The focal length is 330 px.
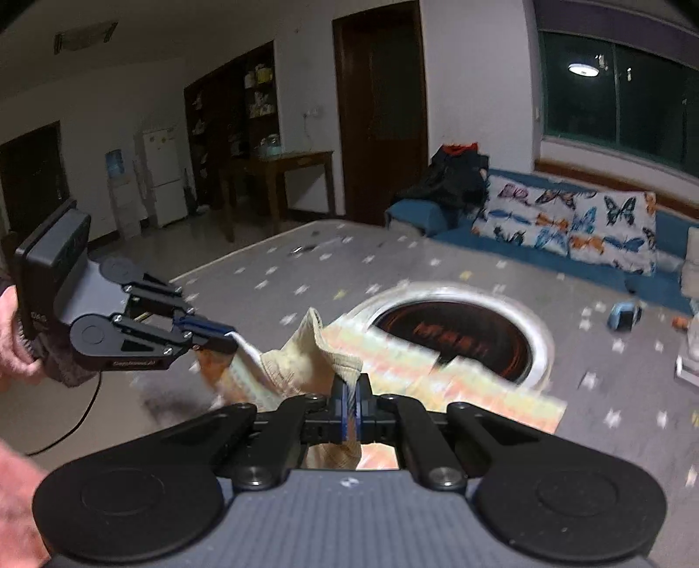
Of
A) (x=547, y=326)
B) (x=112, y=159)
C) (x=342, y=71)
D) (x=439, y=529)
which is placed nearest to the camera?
(x=439, y=529)

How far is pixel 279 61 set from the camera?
2.639 m

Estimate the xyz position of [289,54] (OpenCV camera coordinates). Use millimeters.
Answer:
(-602, -2492, 2528)

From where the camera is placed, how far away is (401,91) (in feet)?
7.367

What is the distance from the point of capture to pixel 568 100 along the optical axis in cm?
182.7

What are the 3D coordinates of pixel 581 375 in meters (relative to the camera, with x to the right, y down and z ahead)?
(0.305, 0.096, 0.339)

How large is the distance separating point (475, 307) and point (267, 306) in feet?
1.150

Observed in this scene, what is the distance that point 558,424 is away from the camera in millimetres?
281

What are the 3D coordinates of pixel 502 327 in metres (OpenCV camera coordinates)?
(0.233, 0.039, 0.457)

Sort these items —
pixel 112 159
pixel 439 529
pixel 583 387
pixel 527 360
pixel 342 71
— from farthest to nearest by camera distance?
1. pixel 112 159
2. pixel 342 71
3. pixel 527 360
4. pixel 583 387
5. pixel 439 529

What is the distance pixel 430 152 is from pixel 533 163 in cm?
77.2

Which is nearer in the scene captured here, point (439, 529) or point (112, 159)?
point (439, 529)

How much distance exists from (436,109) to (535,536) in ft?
8.299

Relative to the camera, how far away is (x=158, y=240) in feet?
11.540

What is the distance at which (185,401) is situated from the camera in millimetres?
353

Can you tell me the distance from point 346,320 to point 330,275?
0.543 ft

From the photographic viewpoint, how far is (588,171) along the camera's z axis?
1.697 m

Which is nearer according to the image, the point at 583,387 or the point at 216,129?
the point at 583,387

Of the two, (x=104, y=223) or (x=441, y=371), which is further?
(x=104, y=223)

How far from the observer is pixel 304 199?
325.0 centimetres

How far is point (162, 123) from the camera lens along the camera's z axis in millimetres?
3778

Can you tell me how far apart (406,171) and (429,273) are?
218.2cm

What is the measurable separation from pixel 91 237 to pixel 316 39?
12.753 feet
